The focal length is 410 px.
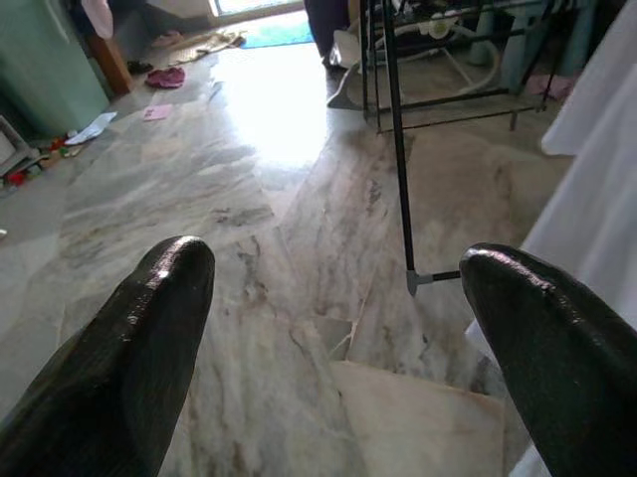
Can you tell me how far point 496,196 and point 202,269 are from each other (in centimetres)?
114.3

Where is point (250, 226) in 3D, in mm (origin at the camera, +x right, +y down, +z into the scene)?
(-213, -31, 1195)

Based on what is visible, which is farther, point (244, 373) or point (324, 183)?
point (324, 183)

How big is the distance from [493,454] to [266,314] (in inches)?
21.35

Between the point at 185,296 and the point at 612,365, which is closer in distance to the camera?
the point at 612,365

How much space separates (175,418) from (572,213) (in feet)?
1.394

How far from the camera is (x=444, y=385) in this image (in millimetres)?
788

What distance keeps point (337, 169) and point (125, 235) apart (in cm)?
69.9

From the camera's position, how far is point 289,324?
0.935 meters

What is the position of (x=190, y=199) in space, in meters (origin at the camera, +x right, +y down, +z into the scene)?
(-0.435, -0.123, 1.331)

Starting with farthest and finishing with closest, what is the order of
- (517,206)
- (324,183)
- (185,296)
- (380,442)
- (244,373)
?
1. (324,183)
2. (517,206)
3. (244,373)
4. (380,442)
5. (185,296)

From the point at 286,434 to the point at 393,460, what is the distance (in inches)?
8.05

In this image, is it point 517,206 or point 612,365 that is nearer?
point 612,365

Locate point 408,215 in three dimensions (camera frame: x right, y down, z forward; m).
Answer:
(0.179, -0.045, 0.845)

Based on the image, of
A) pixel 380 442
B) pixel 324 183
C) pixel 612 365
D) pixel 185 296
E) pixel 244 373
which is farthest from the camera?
pixel 324 183

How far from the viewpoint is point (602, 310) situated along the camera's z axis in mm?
66

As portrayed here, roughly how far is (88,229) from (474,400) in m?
1.227

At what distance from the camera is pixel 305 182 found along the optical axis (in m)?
1.301

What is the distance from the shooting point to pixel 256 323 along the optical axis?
0.951m

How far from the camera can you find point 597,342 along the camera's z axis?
0.202 feet

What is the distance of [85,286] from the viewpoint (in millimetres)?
1122

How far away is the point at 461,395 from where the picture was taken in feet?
2.529

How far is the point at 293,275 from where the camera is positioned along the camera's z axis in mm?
1033
